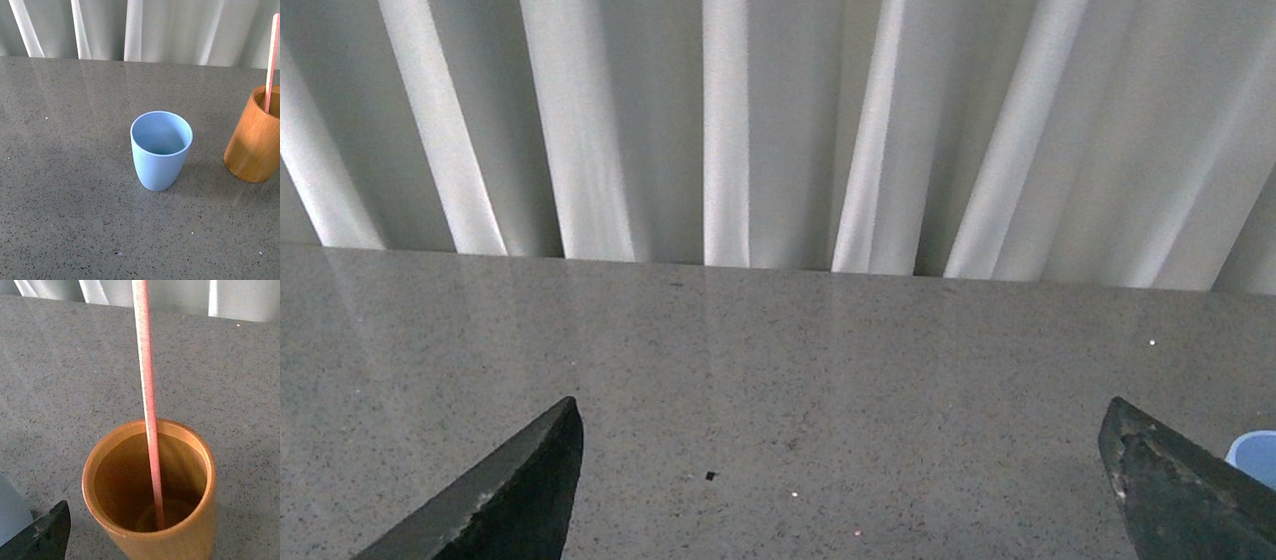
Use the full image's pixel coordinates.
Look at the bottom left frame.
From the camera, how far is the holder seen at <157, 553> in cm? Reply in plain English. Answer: The estimated depth of the holder seen at <157, 553> from the camera is 20.1 centimetres.
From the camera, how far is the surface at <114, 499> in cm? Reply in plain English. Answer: The estimated depth of the surface at <114, 499> from the camera is 24.5 centimetres.
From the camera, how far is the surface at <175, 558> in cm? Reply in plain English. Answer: The estimated depth of the surface at <175, 558> from the camera is 21.6 centimetres.
